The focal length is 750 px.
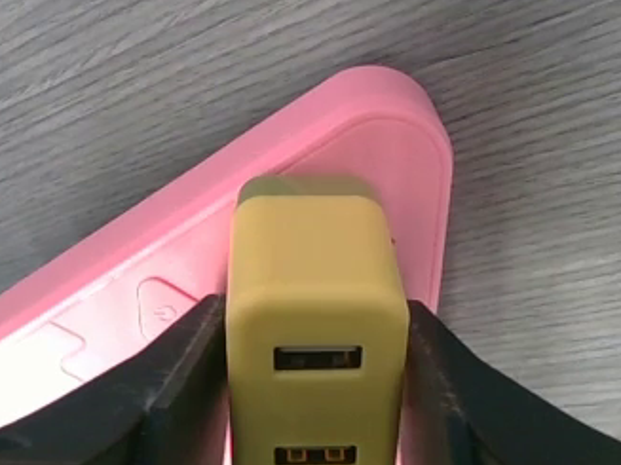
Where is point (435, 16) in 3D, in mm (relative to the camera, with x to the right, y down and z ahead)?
(26, -46, 156)

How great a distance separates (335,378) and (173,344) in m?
0.026

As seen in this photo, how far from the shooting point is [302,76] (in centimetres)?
17.5

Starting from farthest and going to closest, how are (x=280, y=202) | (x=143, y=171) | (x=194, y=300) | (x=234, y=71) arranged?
(x=143, y=171), (x=234, y=71), (x=194, y=300), (x=280, y=202)

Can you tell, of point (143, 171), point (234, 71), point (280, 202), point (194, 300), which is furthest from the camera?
point (143, 171)

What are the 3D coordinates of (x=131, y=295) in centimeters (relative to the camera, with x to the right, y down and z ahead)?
(-3.7, 1.3, 15.3)

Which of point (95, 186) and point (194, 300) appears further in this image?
point (95, 186)

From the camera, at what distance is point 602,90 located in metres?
0.147

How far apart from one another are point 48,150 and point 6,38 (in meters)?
0.033

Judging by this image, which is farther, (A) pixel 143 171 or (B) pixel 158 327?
(A) pixel 143 171

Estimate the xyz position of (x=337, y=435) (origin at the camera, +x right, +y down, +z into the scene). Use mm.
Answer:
(4, 33, 122)

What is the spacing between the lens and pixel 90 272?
153 millimetres

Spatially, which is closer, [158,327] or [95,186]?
[158,327]

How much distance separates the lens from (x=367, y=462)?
0.410 feet

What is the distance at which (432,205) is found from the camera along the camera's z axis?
14.4 cm

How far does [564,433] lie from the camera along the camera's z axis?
8.0cm

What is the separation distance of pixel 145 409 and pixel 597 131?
10.9 centimetres

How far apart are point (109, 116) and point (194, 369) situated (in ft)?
0.390

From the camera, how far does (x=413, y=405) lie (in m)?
0.114

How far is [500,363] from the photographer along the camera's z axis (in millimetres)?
182

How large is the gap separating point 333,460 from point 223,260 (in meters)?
0.046

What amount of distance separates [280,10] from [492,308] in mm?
86

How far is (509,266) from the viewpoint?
0.171 metres
